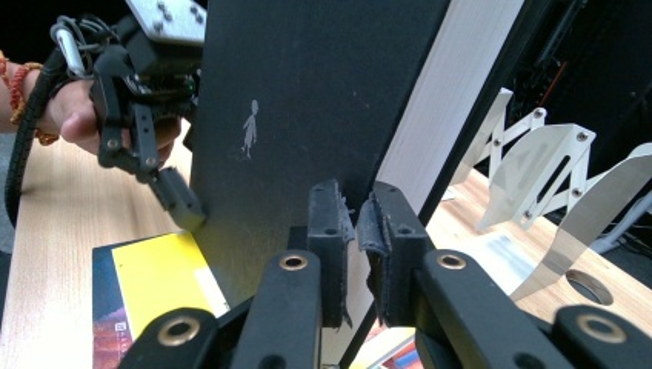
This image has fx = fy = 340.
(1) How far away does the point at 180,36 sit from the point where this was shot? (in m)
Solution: 0.204 m
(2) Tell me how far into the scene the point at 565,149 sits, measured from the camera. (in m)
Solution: 0.359 m
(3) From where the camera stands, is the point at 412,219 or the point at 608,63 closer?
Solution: the point at 412,219
